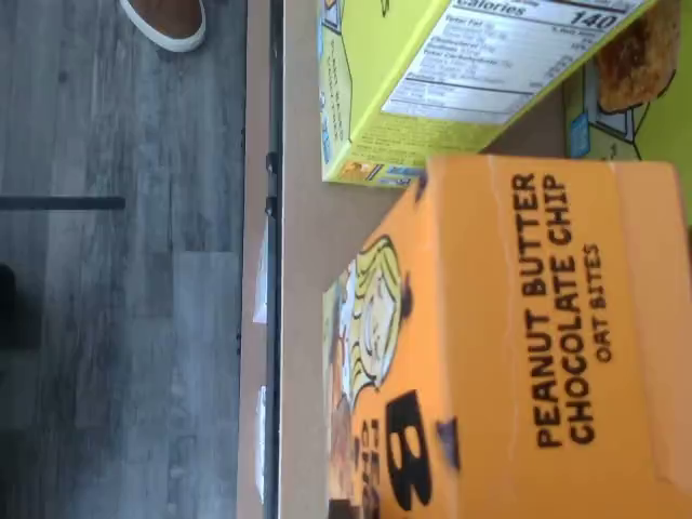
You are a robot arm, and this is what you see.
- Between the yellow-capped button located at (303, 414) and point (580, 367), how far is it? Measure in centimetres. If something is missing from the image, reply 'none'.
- none
